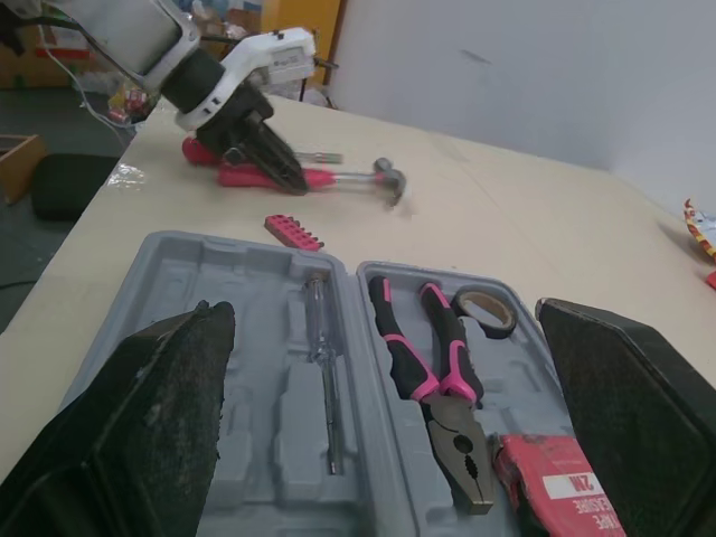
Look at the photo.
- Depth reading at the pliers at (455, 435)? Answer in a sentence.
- The pliers at (455, 435) lie at roughly 20.2 cm from the camera.
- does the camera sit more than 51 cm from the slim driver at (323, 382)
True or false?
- false
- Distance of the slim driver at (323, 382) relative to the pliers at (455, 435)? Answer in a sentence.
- The segment joining the pliers at (455, 435) and the slim driver at (323, 382) has a length of 6.6 cm.
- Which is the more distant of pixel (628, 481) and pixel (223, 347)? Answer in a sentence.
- When pixel (628, 481) and pixel (223, 347) are compared by camera distance, the farther is pixel (223, 347).
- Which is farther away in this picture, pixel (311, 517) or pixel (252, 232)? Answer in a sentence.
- Looking at pixel (311, 517) and pixel (252, 232), the one further back is pixel (252, 232).
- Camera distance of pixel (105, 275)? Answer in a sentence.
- The scene depth at pixel (105, 275) is 24.6 cm.
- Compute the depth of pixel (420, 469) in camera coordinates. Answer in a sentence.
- The z-distance from the camera to pixel (420, 469) is 18.3 cm.
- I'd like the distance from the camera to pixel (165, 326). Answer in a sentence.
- The estimated depth of pixel (165, 326) from the camera is 7.5 cm.
